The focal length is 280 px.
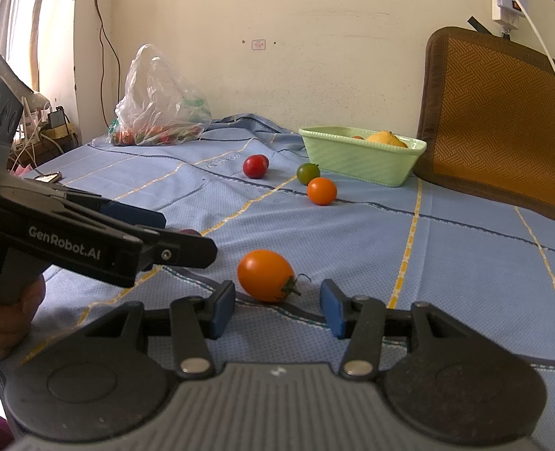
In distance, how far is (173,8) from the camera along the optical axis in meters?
0.513

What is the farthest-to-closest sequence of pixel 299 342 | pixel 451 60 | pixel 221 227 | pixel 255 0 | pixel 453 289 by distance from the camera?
pixel 255 0 → pixel 451 60 → pixel 221 227 → pixel 453 289 → pixel 299 342

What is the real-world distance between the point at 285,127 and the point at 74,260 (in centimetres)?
53.6

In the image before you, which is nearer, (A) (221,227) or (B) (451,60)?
(A) (221,227)

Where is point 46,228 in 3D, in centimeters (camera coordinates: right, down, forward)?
(-9.0, 0.2, 7.9)

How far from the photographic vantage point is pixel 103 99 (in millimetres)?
700

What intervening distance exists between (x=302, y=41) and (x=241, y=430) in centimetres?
58.0

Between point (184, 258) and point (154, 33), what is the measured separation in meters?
0.754

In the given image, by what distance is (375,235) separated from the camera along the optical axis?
0.219 metres

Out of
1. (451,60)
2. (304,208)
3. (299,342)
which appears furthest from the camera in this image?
(451,60)

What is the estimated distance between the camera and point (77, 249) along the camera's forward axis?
0.088 meters

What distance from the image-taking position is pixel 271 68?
1.675ft

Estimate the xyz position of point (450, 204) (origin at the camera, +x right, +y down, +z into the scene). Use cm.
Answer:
(20.4, -2.4, 28.0)

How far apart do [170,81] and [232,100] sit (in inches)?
5.98

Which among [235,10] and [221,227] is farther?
[235,10]

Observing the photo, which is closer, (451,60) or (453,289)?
(453,289)

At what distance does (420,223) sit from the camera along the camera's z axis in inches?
9.33

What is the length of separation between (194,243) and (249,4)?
0.572 m

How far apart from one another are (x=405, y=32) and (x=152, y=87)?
20.37 inches

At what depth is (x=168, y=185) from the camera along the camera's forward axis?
31.5 cm

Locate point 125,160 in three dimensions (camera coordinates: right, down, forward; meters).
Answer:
(-0.271, -0.116, 0.429)

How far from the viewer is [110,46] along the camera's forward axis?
2.062 ft

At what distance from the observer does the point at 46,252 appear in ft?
0.266
